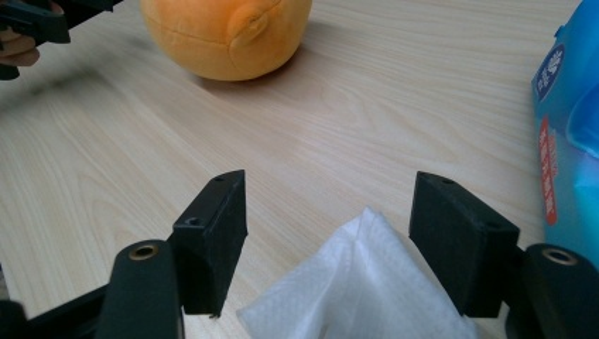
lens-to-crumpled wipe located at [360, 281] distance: 129 millimetres
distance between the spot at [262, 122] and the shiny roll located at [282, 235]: no shiny roll in view
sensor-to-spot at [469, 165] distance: 175 millimetres
